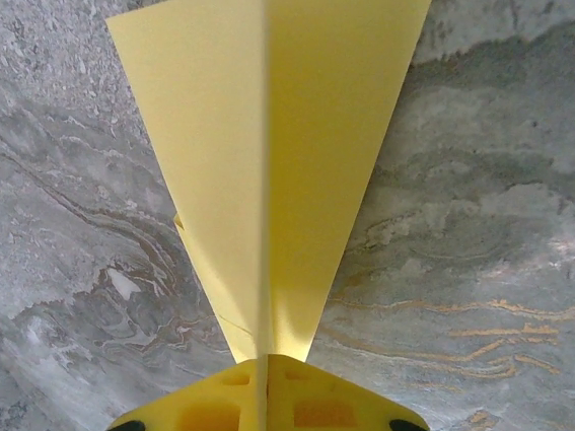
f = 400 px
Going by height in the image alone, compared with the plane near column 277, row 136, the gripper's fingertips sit lower.
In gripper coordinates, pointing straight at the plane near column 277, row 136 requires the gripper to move up.
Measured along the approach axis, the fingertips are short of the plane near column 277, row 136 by 0.9 inches.
